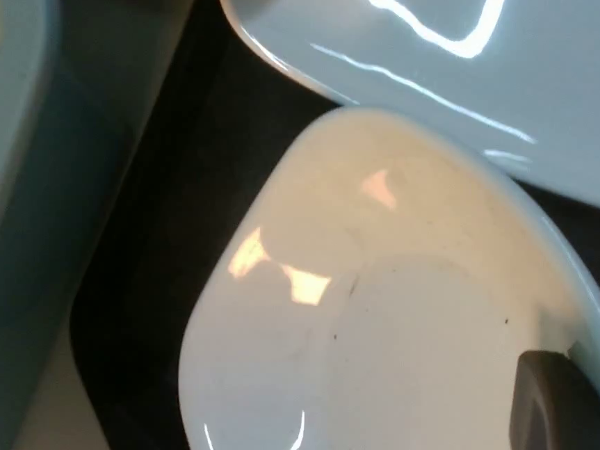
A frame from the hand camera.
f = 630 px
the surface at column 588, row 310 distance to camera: 0.100 m
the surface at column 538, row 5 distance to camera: 0.172 m
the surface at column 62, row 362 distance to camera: 0.225 m
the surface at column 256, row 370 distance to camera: 0.165 m
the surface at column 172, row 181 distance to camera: 0.214 m
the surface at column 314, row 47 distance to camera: 0.189 m
